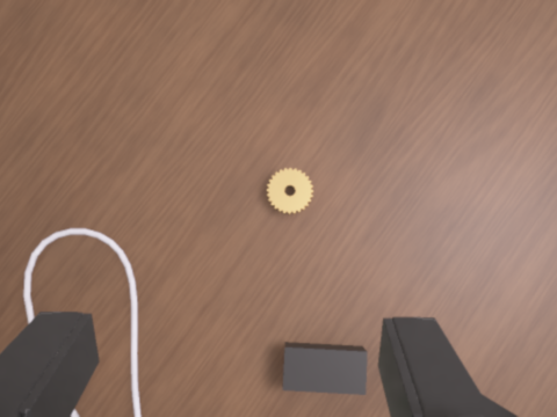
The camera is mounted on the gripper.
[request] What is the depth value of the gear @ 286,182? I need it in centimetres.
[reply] Roughly 35.1 cm from the viewpoint.
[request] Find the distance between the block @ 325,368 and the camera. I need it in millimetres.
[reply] Somewhere near 328 mm.
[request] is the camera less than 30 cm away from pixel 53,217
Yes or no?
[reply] No
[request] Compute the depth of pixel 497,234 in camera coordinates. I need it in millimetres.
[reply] About 356 mm from the camera.
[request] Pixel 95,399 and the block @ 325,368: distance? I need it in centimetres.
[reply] Estimated: 16.5 cm.
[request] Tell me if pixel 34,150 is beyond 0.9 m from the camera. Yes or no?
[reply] No
